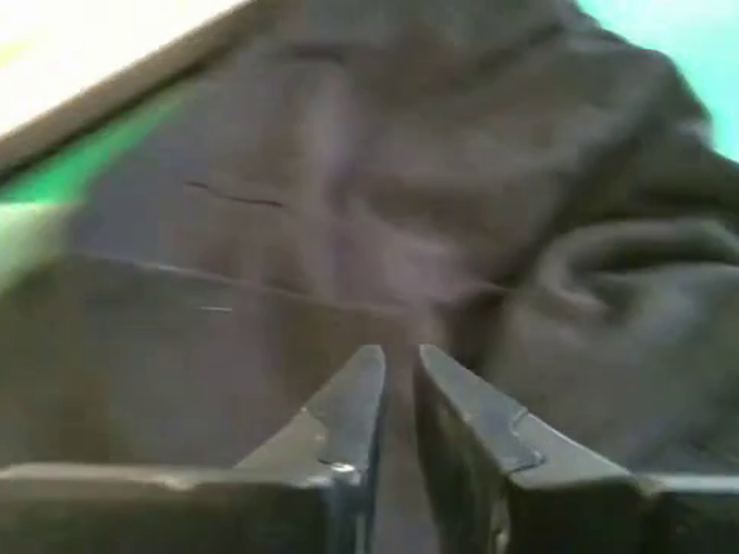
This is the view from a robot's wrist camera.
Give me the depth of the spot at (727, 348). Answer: 238 mm
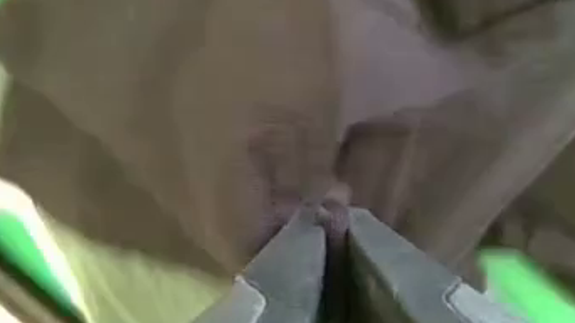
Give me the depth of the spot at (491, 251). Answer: 298 mm
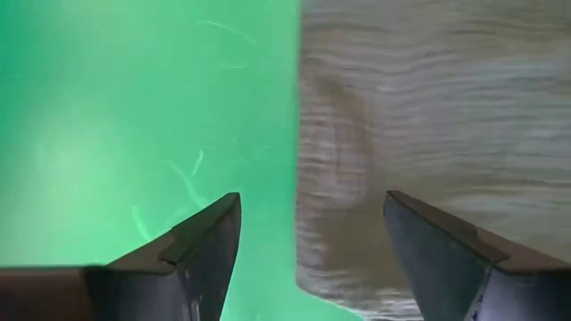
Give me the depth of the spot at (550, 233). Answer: 155 mm
